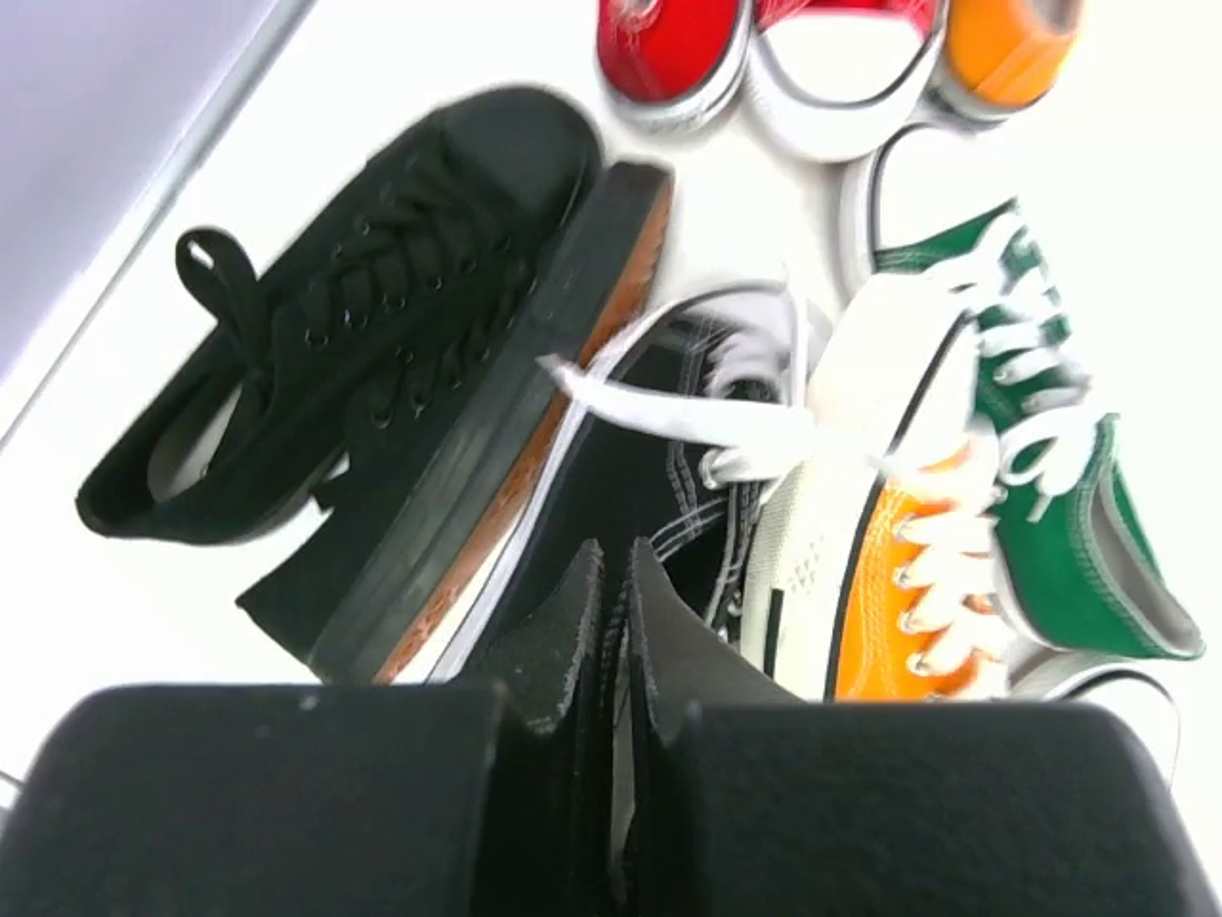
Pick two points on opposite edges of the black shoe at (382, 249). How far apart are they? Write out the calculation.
Actual size ≈ 24.2 cm
Endpoints: (78, 508), (560, 99)
Size in pixels = √((560 − 78)² + (508 − 99)²) = 632 px
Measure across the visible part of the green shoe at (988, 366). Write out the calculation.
Actual size ≈ 24.1 cm
Endpoints: (883, 148), (1128, 655)
Size in pixels = √((1128 − 883)² + (655 − 148)²) = 563 px
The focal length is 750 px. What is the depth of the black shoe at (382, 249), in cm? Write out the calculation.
Distance from the camera = focal length × actual size / size in pixels = 750 × 24.2 / 632 = 28.7 cm
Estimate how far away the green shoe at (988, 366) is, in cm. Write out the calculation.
Distance from the camera = focal length × actual size / size in pixels = 750 × 24.1 / 563 = 32.1 cm
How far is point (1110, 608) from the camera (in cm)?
31.0
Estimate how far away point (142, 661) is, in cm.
32.4
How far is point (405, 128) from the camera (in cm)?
34.0
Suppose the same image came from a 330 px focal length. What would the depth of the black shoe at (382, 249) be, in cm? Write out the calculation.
Distance from the camera = focal length × actual size / size in pixels = 330 × 24.2 / 632 = 12.6 cm
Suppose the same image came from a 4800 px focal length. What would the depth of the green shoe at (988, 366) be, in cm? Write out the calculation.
Distance from the camera = focal length × actual size / size in pixels = 4800 × 24.1 / 563 = 205.5 cm
